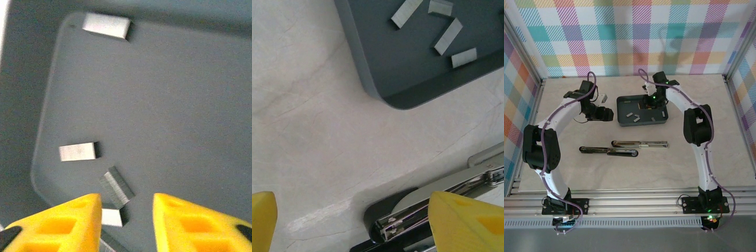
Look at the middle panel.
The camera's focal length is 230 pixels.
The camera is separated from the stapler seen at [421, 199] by 20.9 cm.
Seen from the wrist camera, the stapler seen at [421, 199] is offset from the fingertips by 6.5 cm right.
